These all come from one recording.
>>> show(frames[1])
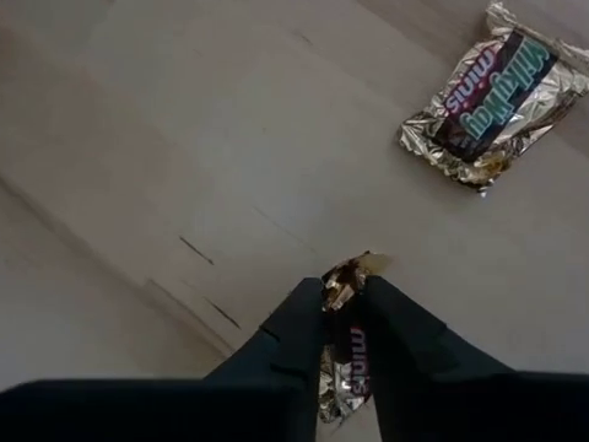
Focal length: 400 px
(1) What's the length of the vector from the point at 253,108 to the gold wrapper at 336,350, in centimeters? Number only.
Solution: 7.7
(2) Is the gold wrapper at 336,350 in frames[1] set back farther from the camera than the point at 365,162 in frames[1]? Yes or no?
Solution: No.
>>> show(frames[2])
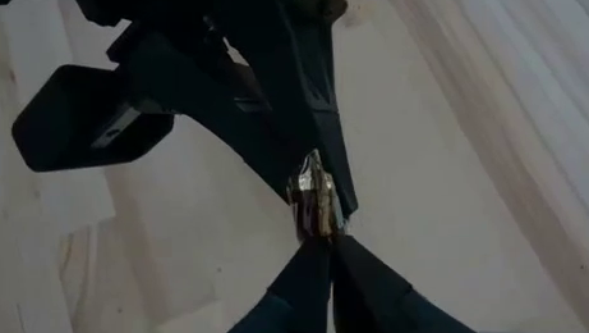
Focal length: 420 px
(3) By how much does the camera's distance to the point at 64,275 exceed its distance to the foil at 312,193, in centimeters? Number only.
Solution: 14.2
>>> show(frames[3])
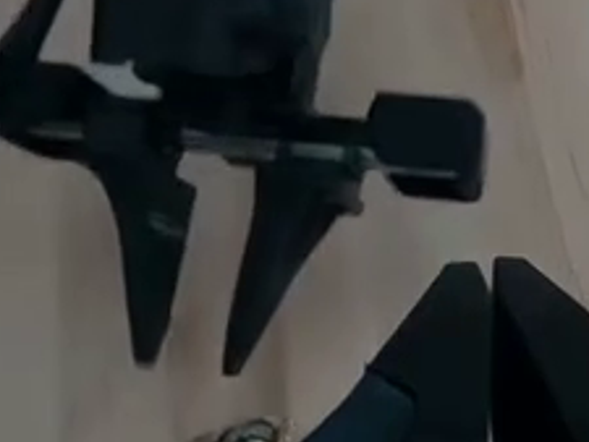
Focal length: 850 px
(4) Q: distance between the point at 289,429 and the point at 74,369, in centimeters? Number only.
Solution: 9.5
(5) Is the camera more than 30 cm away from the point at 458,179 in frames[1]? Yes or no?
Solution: No.
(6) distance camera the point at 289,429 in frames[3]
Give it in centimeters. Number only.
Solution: 36.7
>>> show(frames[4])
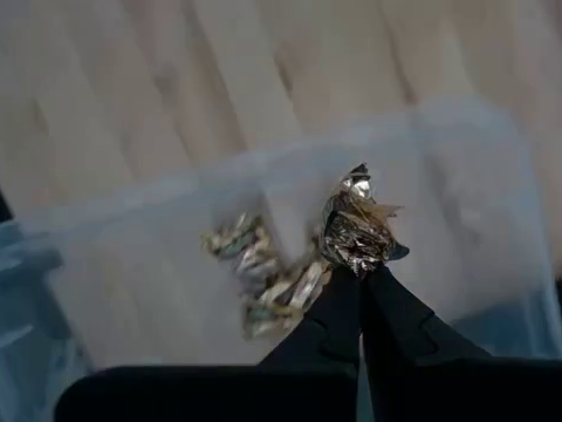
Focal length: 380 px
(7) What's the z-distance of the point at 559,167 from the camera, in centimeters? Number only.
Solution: 29.0
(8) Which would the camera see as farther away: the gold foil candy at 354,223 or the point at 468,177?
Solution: point at 468,177
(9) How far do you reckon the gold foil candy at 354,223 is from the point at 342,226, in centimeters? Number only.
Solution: 0.3
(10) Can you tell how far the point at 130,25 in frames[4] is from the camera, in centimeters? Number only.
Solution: 29.8
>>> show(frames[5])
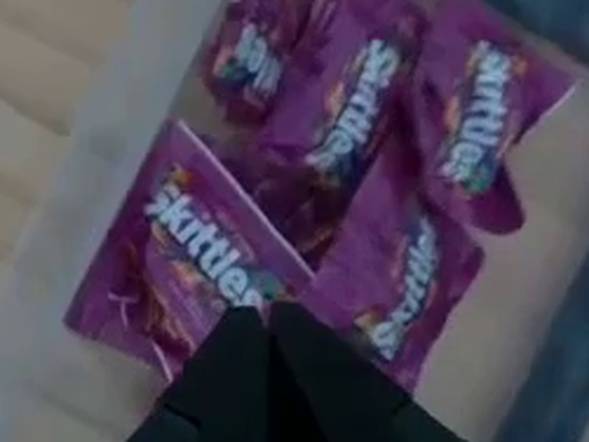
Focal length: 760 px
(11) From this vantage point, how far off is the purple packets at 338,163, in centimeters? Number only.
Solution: 28.4
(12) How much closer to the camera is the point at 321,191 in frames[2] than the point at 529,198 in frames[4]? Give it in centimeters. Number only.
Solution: 17.5
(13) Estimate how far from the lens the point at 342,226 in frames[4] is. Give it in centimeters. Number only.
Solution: 10.6
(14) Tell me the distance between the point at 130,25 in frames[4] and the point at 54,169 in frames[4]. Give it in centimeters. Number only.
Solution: 12.8
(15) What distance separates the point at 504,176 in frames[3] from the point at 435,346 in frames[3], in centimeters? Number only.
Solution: 33.8
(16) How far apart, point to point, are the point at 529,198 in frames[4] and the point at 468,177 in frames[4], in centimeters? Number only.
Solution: 5.5
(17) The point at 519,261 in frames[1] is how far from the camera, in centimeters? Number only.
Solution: 11.5
